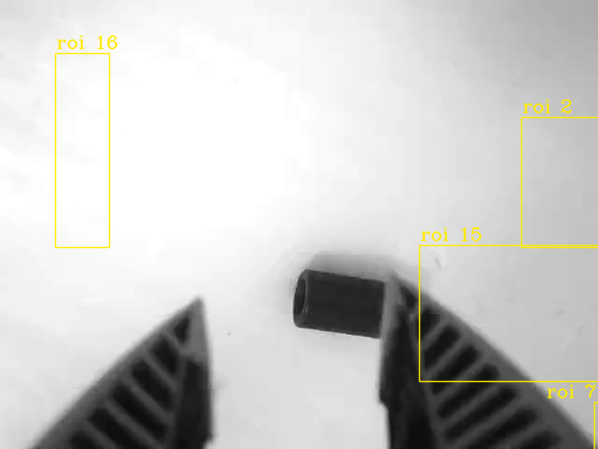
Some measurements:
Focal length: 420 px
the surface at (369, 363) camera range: 23.3 cm
